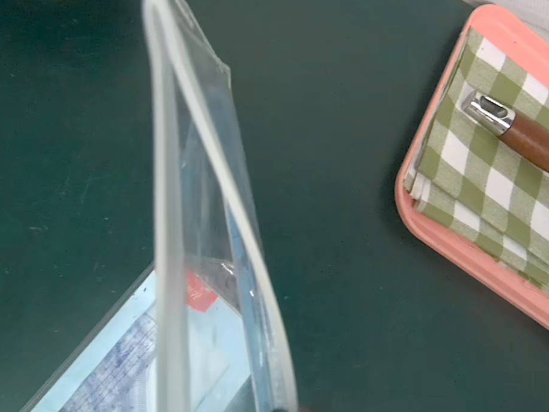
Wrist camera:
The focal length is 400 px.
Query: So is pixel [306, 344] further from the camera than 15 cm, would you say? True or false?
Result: True.
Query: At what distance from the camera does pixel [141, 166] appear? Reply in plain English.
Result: The camera sees pixel [141, 166] at a depth of 25.6 cm.
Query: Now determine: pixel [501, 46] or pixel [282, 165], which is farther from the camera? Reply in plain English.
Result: Of pixel [501, 46] and pixel [282, 165], the more remote from the camera is pixel [501, 46].
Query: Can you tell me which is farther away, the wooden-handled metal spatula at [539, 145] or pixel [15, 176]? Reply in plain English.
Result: When the wooden-handled metal spatula at [539, 145] and pixel [15, 176] are compared by camera distance, the farther is the wooden-handled metal spatula at [539, 145].
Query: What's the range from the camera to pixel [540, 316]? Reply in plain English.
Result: Pixel [540, 316] appears at a camera distance of 30.1 cm.
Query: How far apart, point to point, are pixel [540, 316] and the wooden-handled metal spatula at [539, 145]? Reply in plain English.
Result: The wooden-handled metal spatula at [539, 145] lies at a distance from pixel [540, 316] of about 12.5 cm.
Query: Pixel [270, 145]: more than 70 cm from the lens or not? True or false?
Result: False.
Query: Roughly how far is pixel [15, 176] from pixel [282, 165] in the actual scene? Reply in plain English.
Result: Pixel [15, 176] and pixel [282, 165] are 16.2 cm apart.
